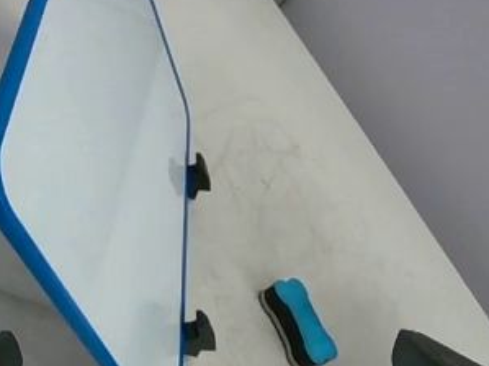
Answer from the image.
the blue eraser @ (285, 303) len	7.1 cm
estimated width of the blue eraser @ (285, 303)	3.3 cm
